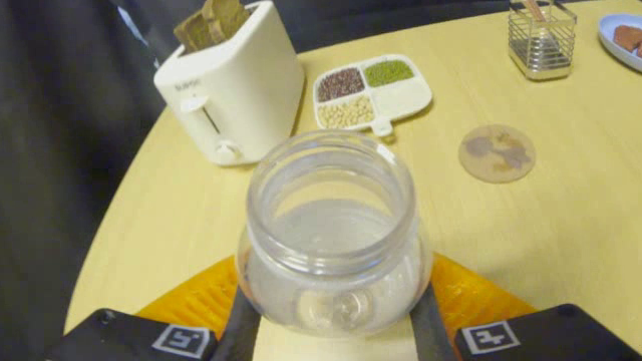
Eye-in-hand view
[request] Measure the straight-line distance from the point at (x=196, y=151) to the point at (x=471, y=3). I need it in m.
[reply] Roughly 0.650 m.
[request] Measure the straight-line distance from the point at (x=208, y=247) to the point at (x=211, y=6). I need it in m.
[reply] Roughly 0.319 m.
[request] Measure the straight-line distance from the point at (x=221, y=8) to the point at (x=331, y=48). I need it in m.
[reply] Roughly 0.263 m.
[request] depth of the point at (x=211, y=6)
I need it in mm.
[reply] Roughly 326 mm.
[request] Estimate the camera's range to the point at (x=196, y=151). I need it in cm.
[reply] Roughly 46.9 cm.
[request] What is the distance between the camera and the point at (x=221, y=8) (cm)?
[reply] Roughly 33.9 cm.
